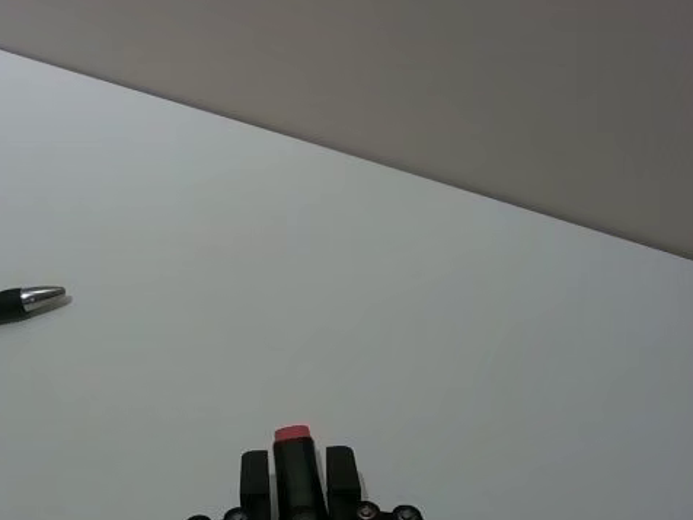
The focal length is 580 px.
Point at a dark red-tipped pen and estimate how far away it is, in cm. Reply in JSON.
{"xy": [293, 500], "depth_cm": 14.9}
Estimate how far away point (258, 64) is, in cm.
28.9
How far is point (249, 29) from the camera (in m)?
0.277
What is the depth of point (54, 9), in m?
0.340
